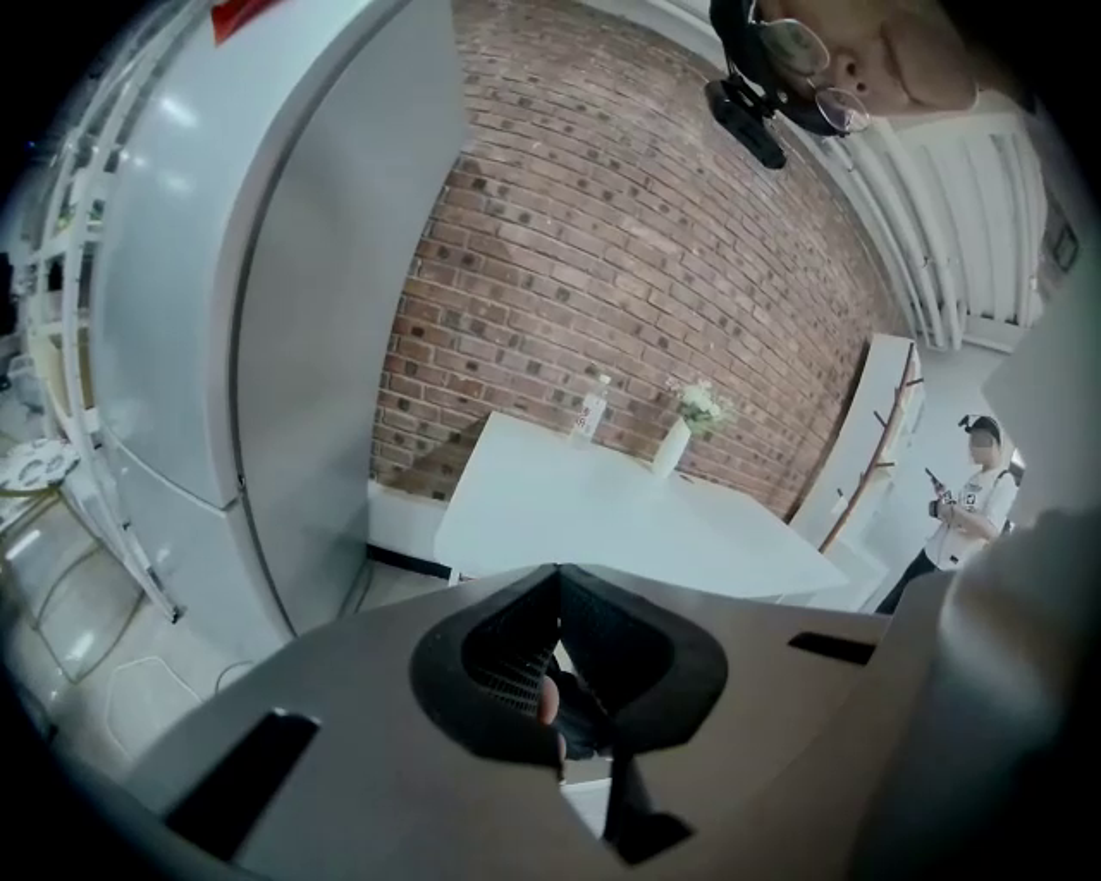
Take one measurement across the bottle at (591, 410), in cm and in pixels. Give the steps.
Physical size: about 20.9 cm
Opposite edges: (577, 444), (606, 376)
Size in pixels = sqrt((606 - 577)^2 + (444 - 376)^2) = 74 px
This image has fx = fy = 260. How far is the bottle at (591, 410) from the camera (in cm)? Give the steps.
Distance from the camera = focal length * physical size / size in pixels = 260 * 20.9 / 74 = 73.4 cm
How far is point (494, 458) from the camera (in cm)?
50.8
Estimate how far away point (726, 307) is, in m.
0.780
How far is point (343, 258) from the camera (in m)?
0.305
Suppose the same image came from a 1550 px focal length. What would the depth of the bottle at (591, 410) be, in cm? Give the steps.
Distance from the camera = focal length * physical size / size in pixels = 1550 * 20.9 / 74 = 437.8 cm
